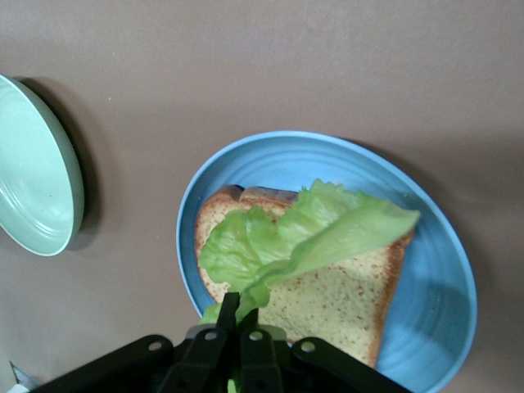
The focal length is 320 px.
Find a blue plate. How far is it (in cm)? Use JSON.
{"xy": [431, 317], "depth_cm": 17.9}
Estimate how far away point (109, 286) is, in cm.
35.5
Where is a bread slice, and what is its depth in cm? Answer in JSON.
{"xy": [337, 303], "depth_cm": 18.4}
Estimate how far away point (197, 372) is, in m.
0.09
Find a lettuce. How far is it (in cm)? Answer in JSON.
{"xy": [255, 250], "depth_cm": 18.5}
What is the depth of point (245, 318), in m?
0.13
